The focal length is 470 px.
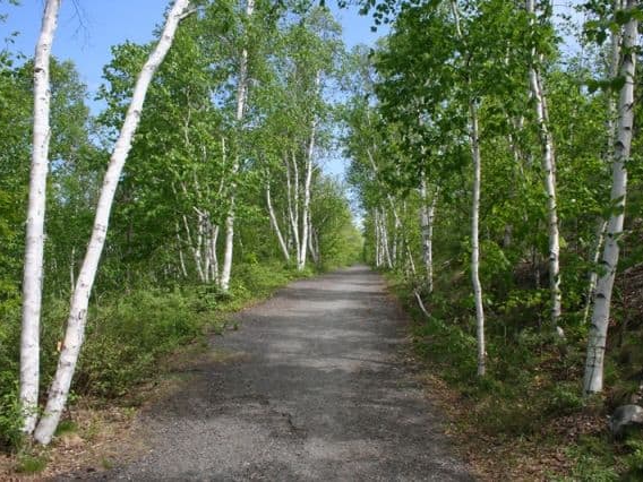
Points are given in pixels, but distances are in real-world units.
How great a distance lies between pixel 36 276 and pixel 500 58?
6690 mm

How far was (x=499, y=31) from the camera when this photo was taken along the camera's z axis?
6504mm

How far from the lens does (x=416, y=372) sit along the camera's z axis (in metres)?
8.36

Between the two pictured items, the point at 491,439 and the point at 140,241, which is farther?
the point at 140,241

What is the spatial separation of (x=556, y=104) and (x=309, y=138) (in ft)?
63.5

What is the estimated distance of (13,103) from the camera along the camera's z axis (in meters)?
11.6

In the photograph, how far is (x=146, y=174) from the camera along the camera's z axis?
1298 centimetres

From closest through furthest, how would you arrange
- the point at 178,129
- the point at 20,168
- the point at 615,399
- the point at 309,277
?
the point at 615,399 < the point at 178,129 < the point at 20,168 < the point at 309,277

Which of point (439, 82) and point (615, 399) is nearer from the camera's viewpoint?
point (615, 399)

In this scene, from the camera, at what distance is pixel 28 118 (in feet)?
54.7

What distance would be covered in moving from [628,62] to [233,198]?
10795mm

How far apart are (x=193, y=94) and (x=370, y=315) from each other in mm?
8300

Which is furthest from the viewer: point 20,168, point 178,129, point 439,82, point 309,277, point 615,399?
point 309,277

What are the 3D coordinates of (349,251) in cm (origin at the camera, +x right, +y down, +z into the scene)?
(323, 125, 5448)

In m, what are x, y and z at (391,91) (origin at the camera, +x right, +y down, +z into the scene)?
(1.08, -2.33, 7.29)

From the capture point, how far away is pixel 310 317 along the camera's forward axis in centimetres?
1298

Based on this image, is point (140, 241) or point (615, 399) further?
point (140, 241)

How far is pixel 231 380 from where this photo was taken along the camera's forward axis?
784 centimetres

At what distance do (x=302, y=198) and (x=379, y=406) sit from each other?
1003 inches

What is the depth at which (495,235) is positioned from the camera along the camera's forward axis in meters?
14.5

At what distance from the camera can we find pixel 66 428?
565cm

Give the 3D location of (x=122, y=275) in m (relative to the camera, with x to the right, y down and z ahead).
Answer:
(-7.09, 1.23, 16.78)

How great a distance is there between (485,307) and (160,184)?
9327 millimetres
